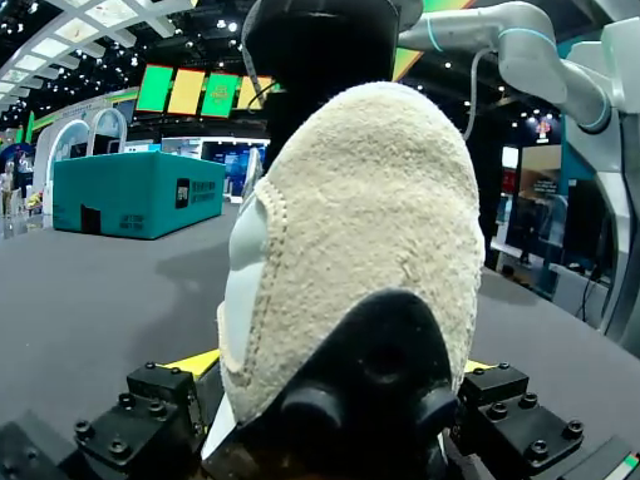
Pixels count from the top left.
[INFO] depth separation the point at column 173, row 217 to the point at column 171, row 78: 167.1 inches.
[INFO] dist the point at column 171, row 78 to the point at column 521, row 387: 277.4 inches.
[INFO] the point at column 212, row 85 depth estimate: 198.6 inches.
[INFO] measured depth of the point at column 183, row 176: 17.6 inches.
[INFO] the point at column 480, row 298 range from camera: 10.8 inches.
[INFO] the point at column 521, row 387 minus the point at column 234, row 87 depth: -202.0 inches.
